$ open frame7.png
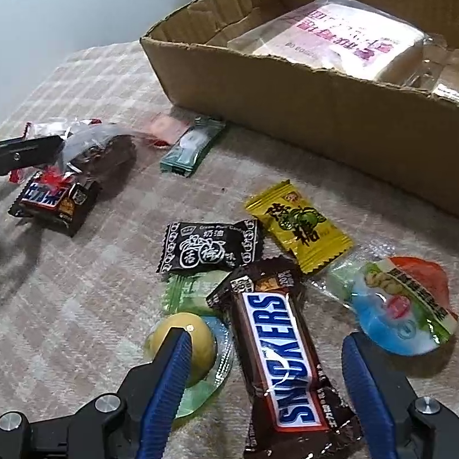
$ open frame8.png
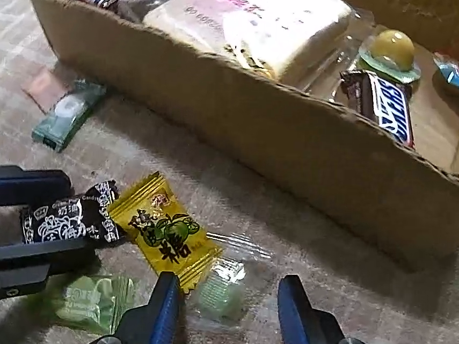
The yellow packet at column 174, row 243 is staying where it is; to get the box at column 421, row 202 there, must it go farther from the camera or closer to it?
farther

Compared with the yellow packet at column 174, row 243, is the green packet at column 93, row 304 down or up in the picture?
down

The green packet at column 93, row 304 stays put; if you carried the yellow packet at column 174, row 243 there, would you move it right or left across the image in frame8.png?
left

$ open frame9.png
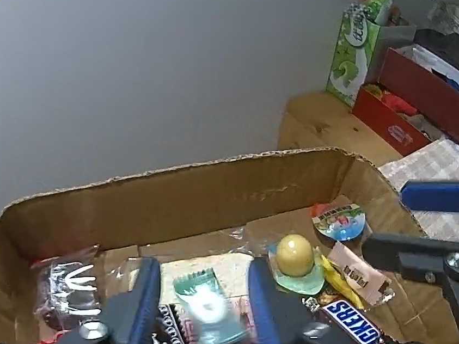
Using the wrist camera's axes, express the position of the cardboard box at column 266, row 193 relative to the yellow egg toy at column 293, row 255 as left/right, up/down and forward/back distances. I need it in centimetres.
left by 1.3 cm, up by 3.9 cm and forward by 3.1 cm

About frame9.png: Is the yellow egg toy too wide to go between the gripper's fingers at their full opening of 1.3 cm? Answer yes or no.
yes

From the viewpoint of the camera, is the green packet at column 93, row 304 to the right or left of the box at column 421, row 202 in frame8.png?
left

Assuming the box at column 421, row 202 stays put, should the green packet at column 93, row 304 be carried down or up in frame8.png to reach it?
up

